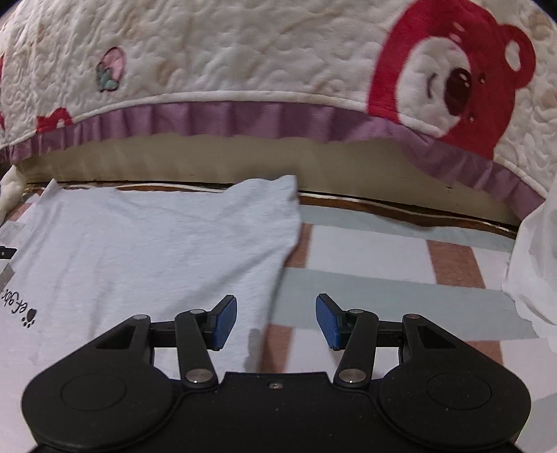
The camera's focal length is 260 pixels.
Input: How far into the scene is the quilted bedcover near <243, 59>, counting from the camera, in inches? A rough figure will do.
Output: approximately 9 inches
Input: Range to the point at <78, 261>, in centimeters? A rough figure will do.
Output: approximately 26 centimeters
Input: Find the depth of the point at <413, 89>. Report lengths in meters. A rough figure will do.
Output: approximately 0.18 meters
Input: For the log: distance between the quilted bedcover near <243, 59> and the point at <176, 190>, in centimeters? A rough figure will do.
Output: approximately 21 centimeters
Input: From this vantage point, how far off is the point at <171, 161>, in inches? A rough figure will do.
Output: approximately 14 inches
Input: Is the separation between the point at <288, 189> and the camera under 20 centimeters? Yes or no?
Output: no
